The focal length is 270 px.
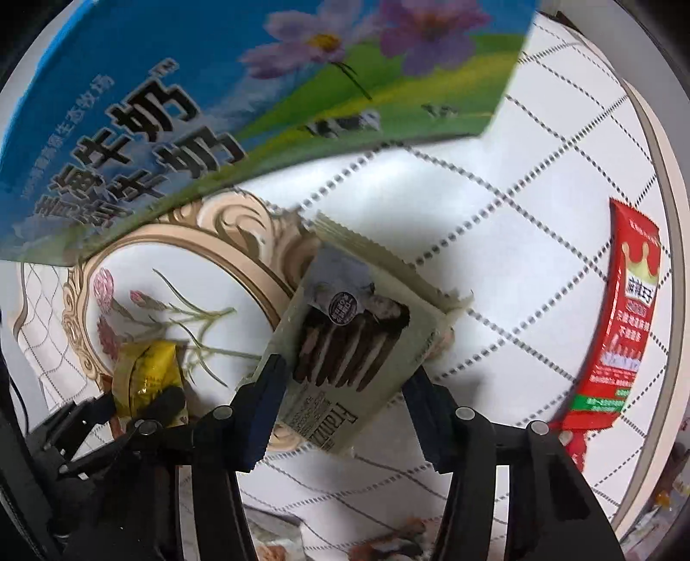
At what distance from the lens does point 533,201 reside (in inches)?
4.04

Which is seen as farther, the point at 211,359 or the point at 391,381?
the point at 211,359

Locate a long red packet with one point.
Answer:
[621,324]

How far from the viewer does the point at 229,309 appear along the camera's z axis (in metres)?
0.137

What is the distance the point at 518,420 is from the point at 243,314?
166 mm

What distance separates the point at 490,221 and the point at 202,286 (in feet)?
0.509

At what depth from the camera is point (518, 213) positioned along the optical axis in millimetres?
105

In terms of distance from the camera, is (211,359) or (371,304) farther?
(211,359)

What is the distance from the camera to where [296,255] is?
0.426 ft

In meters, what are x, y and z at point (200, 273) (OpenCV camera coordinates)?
(-0.079, -0.010, 0.138)

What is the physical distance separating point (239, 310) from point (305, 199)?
68 millimetres

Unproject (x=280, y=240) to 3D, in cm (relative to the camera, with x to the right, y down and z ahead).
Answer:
(-2.9, -2.5, 13.0)

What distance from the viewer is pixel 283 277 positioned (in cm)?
13.2

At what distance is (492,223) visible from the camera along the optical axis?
10.9cm

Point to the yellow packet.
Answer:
(147,376)

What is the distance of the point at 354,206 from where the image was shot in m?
0.122

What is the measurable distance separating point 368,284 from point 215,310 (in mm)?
89

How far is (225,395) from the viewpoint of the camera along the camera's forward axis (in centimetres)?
14.6
